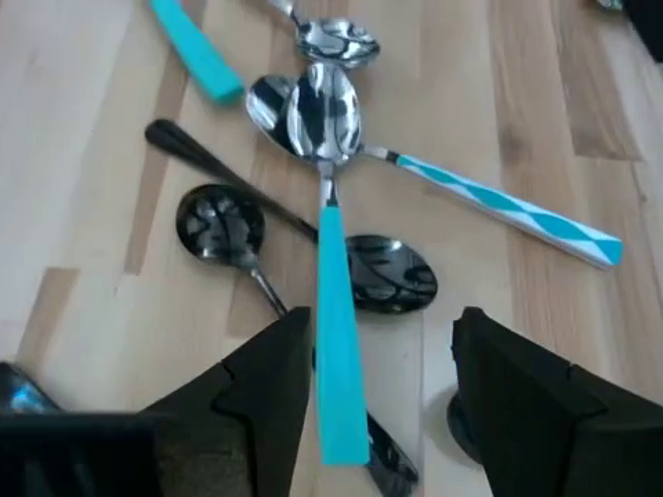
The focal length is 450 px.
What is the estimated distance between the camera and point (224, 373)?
2.80 inches

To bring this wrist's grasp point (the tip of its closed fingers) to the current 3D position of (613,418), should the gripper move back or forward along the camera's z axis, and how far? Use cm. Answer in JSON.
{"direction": "back", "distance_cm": 5.2}

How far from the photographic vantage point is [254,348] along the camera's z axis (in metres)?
0.081

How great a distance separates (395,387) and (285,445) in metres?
0.122

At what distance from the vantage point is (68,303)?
0.666 feet

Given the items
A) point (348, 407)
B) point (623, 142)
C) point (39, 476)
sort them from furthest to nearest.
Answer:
point (623, 142), point (348, 407), point (39, 476)

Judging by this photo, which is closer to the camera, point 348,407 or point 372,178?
point 348,407

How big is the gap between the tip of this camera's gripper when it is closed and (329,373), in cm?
7.6

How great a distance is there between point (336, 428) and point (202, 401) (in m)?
0.117

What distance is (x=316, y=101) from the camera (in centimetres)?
22.0

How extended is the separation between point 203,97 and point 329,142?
0.265 feet

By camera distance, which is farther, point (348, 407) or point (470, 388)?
point (348, 407)

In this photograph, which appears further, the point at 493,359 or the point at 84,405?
the point at 84,405

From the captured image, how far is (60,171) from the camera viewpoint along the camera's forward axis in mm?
228

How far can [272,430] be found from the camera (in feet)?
0.234

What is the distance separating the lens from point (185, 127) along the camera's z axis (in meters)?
0.242

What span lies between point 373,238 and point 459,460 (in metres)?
0.101

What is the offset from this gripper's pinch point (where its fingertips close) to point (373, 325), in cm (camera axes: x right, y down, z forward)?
(0.7, 1.6, 9.6)

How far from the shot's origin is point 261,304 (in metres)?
0.206

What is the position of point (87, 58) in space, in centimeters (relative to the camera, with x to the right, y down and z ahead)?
(-13.9, -10.9, 25.8)

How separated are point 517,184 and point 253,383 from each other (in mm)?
211

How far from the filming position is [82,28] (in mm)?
267

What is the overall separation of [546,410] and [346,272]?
0.135m

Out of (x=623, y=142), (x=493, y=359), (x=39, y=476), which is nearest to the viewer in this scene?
(x=39, y=476)

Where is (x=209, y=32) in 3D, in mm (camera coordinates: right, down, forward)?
(-73, -130, 269)

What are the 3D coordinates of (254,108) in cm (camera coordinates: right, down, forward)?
(-3.8, -7.0, 22.5)

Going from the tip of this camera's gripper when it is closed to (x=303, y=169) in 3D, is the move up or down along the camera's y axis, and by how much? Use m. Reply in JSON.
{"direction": "up", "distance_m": 0.060}
